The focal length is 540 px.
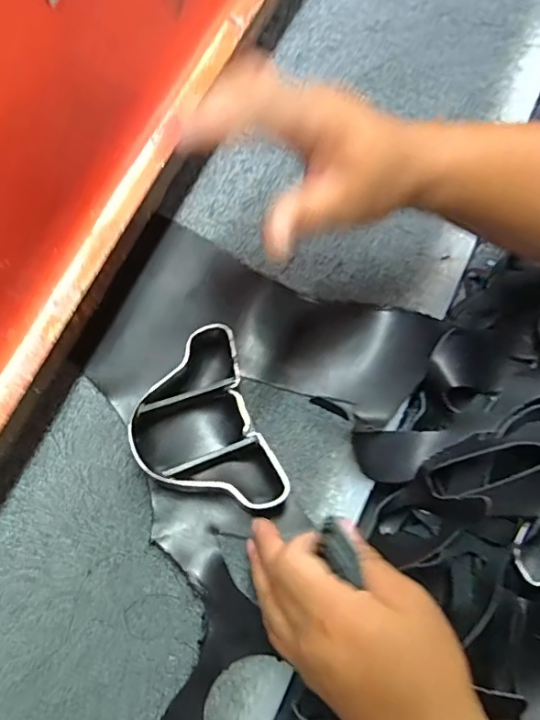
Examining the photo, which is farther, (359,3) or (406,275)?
(359,3)

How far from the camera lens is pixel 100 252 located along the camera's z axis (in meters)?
0.37

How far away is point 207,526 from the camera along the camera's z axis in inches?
14.26

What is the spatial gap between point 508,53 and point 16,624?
0.62 metres

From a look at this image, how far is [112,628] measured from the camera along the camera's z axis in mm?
332

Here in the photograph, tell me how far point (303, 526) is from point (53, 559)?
17.4cm

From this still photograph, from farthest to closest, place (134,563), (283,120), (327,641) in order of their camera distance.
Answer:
(134,563) > (283,120) > (327,641)

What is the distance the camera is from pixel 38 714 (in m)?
0.31

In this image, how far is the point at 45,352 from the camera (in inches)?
13.34

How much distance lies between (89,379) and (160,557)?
14.4 cm

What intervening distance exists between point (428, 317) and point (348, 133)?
16.6 centimetres

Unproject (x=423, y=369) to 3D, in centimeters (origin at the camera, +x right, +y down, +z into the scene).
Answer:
(11.0, 0.9, 41.1)

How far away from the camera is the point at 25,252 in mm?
325

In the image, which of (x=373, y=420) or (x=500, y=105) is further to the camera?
(x=500, y=105)

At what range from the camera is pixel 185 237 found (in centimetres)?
45.3

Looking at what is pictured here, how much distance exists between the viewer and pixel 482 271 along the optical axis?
485 mm

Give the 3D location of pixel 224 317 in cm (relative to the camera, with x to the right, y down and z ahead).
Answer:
(-3.7, -3.0, 42.4)

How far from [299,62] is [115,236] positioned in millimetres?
271

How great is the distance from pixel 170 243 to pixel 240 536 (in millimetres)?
242

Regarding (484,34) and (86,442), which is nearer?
(86,442)

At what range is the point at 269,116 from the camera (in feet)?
0.99

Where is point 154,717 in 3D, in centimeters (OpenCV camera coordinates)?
(-7.2, 22.5, 30.9)

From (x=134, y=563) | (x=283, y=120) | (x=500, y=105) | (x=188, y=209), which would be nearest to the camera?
(x=283, y=120)
